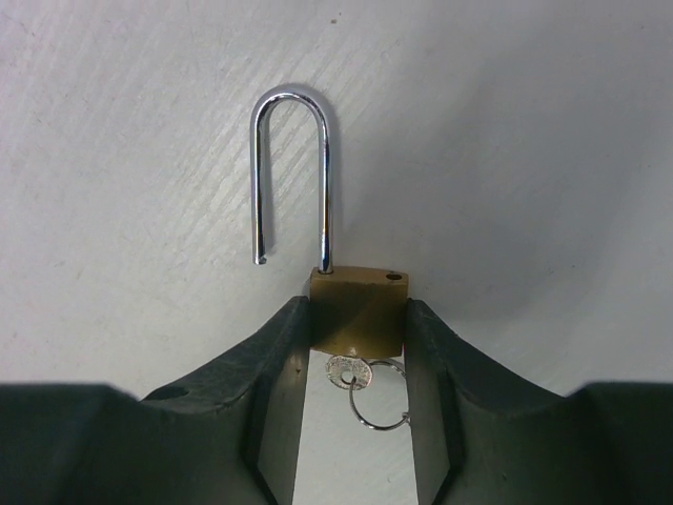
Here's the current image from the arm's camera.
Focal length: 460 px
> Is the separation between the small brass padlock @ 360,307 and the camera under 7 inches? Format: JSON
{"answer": true}
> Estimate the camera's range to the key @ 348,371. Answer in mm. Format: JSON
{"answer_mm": 157}
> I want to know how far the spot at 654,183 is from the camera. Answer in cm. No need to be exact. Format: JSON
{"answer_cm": 13}
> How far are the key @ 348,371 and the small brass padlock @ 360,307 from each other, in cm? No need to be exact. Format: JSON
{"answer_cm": 3}
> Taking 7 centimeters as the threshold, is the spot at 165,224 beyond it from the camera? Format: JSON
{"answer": true}
